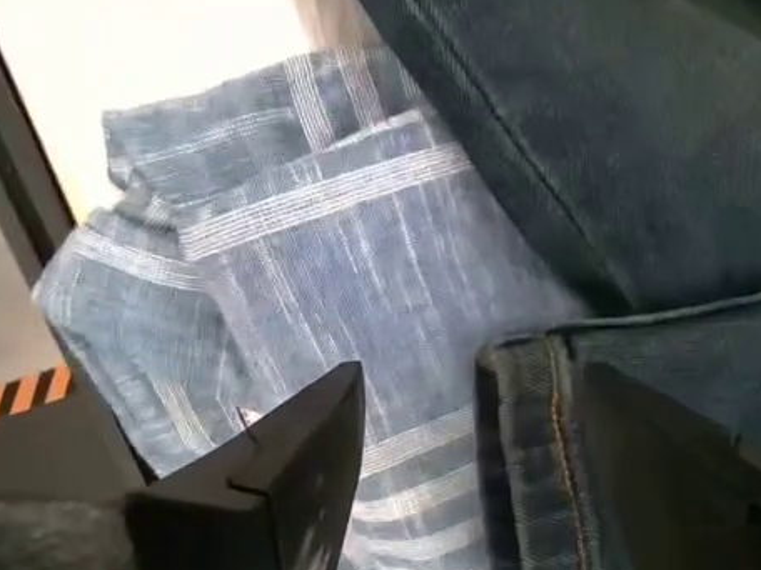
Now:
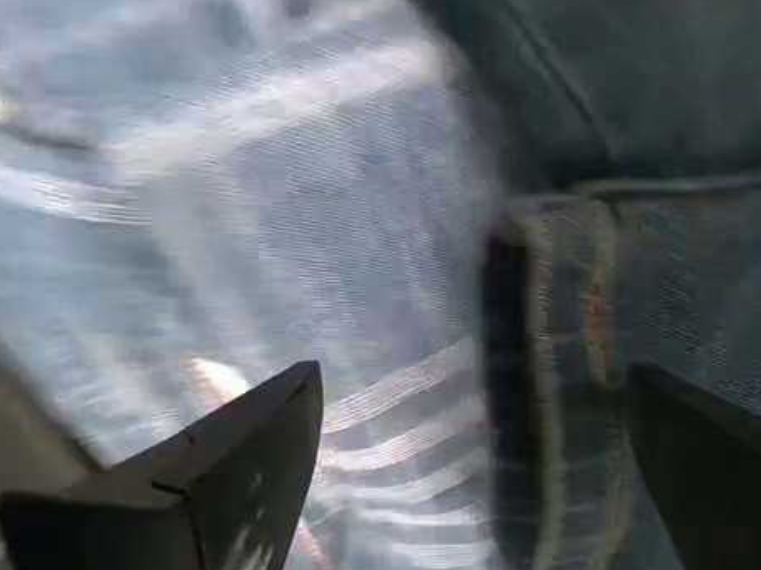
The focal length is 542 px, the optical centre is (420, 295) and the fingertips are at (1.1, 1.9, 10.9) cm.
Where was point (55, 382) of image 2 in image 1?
[133, 419]
